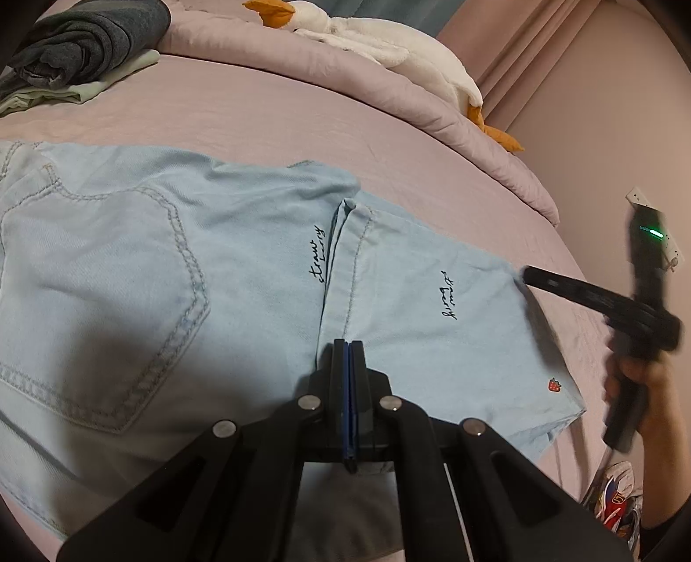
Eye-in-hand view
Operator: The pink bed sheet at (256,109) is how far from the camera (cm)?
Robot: 22.5
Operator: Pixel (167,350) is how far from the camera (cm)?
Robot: 8.3
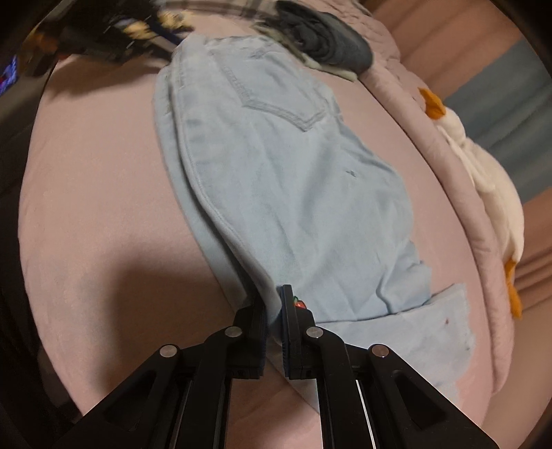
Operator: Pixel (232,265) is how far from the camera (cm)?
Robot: 13.0
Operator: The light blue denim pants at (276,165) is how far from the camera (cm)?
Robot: 16.8
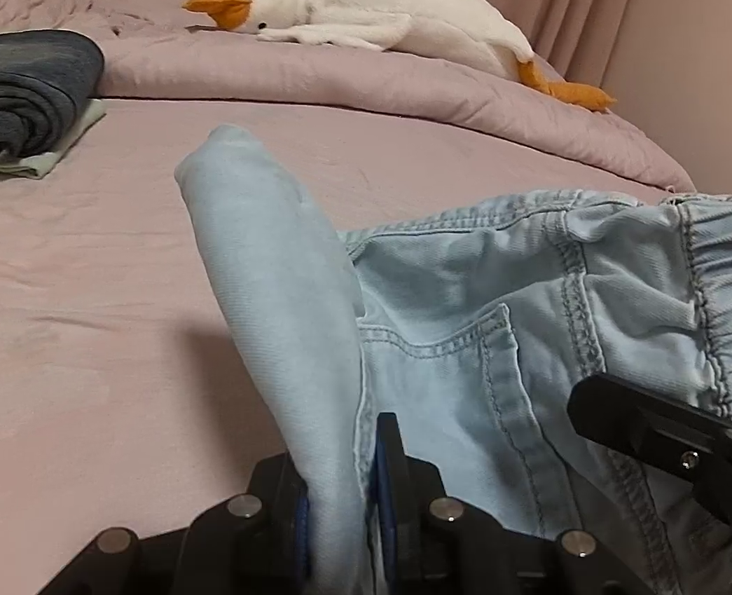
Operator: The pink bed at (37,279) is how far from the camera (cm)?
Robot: 22.9
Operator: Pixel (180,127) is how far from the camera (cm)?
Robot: 44.2
